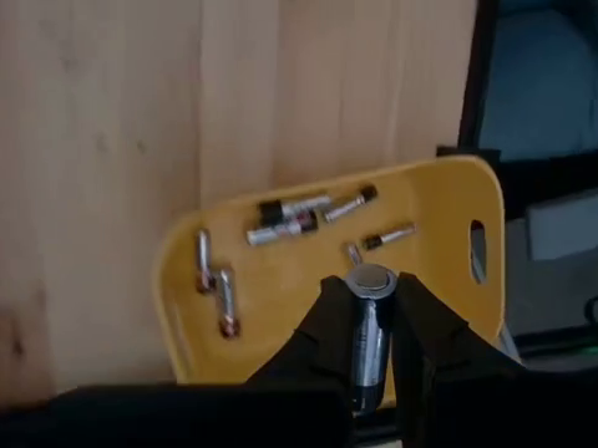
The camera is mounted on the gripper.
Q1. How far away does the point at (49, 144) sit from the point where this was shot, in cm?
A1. Roughly 23.6cm.

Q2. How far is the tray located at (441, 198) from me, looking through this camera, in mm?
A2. Roughly 283mm.

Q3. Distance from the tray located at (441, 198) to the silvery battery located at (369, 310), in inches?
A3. Roughly 8.4in.

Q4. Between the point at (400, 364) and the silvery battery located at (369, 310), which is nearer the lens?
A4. The point at (400, 364).

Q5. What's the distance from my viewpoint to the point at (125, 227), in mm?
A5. Roughly 258mm.

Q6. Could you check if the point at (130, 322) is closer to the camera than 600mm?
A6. Yes.

